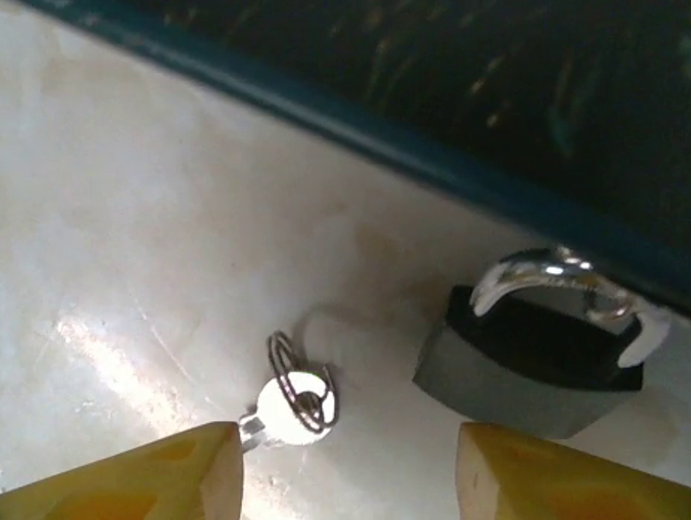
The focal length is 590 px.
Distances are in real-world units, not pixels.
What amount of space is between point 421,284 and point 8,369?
93 mm

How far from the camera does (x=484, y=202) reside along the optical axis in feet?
0.144

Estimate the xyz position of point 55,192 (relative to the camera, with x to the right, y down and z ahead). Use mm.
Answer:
(-63, -15, 126)

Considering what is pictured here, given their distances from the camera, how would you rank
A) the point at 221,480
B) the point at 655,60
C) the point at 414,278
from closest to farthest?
the point at 655,60
the point at 221,480
the point at 414,278

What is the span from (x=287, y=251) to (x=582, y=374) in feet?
0.200

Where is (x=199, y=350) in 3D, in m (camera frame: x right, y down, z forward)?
(-0.031, 0.019, 0.126)

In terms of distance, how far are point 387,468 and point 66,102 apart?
103 mm

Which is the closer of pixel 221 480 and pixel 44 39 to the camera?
pixel 221 480

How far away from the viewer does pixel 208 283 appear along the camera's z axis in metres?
0.124

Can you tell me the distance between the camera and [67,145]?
124 mm

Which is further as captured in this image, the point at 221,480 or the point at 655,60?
the point at 221,480

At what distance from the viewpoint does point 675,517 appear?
0.212 feet

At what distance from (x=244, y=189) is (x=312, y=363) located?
0.039 meters

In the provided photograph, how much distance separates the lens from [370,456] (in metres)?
0.124

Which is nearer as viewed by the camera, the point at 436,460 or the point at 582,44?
the point at 582,44

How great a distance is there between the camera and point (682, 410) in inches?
4.59

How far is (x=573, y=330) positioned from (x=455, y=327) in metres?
0.018

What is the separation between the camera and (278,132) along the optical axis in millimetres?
119

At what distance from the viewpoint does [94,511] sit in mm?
73

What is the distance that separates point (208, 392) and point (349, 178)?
0.054 metres

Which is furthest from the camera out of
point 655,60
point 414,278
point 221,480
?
point 414,278

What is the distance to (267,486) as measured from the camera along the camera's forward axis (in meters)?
0.127

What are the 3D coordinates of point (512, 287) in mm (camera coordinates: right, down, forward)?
(23, 4, 82)
